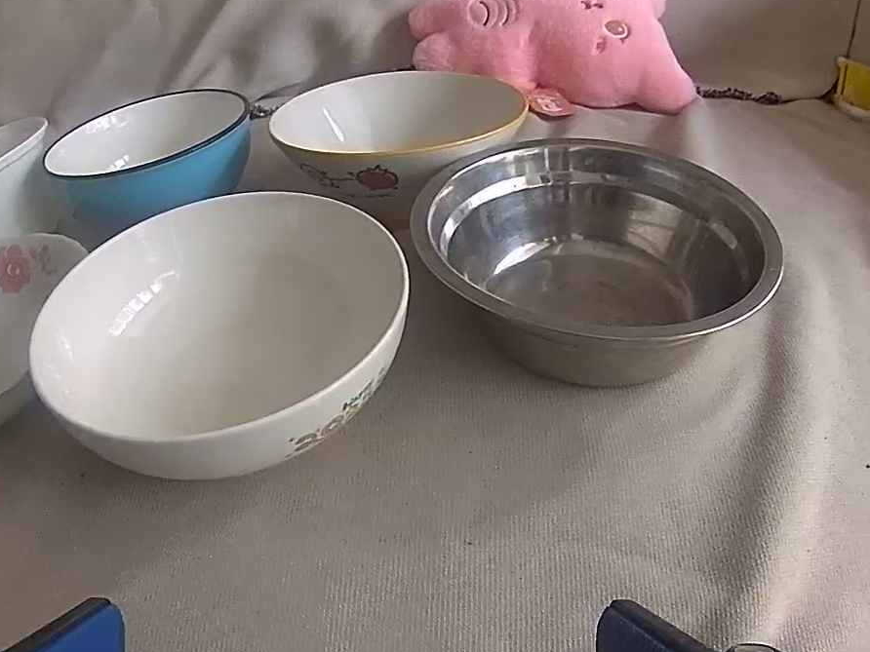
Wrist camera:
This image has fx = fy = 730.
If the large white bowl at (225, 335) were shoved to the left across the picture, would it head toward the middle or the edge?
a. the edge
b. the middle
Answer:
a
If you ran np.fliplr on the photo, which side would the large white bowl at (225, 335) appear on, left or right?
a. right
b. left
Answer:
a
